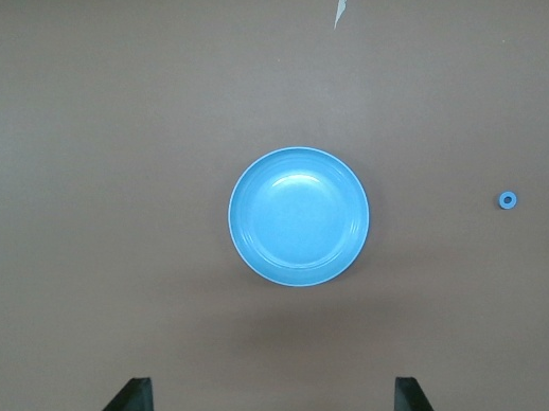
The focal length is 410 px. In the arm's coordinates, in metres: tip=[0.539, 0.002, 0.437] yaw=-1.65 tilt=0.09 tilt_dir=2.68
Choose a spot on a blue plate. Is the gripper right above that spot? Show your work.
Blue plate: at (299, 206)
Going straight down, the gripper lands at: (304, 221)
Error right in the picture ~ -0.007 m
Error up in the picture ~ 0.024 m
Picture right, in the arm's axes = (cos(yaw), sin(yaw)) = (cos(-1.65), sin(-1.65)) = (-0.079, -0.997)
Picture up, in the arm's axes = (-sin(yaw), cos(yaw)) = (0.997, -0.079)
Move = error right * picture right + error up * picture up = -0.007 * (-0.079, -0.997) + 0.024 * (0.997, -0.079) = (0.024, 0.005) m
Target = tip + move = (0.539, 0.002) + (0.024, 0.005) = (0.563, 0.007) m
Length of the move = sqrt(0.024**2 + 0.005**2) = 0.025 m
Lined up (within 0.02 m)? 0.025 >= 0.02, so no
